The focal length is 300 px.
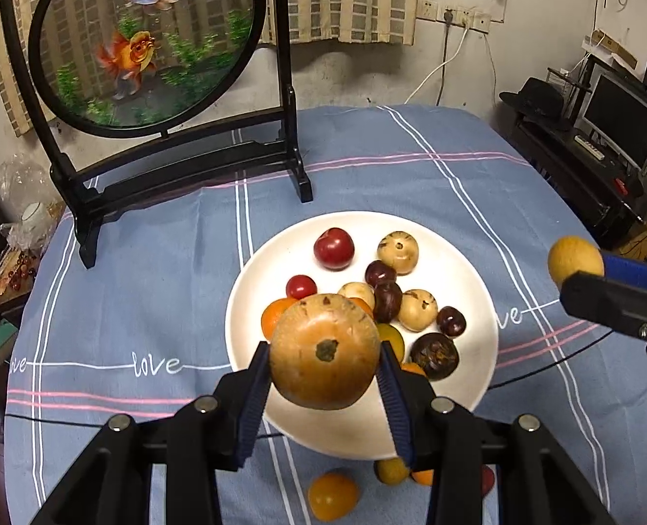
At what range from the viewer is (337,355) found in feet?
0.341

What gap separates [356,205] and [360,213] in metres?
0.060

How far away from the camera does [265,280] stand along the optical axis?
29.9cm

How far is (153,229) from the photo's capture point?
37.1cm

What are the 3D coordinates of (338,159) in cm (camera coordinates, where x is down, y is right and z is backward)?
(-16.1, 2.4, -45.1)

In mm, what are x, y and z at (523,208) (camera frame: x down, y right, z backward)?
(-84, 305, -382)

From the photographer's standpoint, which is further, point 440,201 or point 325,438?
point 440,201

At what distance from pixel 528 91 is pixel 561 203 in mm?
803

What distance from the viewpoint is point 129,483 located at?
4.3 centimetres

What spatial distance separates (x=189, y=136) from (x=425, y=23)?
3.193 ft

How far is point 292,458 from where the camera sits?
0.699ft

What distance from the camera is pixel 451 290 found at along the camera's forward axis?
0.297 meters

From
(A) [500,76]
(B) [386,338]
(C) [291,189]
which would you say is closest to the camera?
(B) [386,338]

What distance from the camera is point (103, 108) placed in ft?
0.864

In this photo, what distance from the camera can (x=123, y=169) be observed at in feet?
1.534

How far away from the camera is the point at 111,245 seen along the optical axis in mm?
359

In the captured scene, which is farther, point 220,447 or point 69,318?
point 69,318

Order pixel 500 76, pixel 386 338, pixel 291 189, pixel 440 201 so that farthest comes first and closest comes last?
pixel 500 76 → pixel 291 189 → pixel 440 201 → pixel 386 338

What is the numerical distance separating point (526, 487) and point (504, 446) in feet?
0.065

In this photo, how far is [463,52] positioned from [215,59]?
3.470 ft

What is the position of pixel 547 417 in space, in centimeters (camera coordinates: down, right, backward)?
(15.6, 22.8, -21.1)

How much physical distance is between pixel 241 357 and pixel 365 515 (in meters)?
0.176

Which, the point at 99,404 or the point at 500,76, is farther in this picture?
the point at 500,76
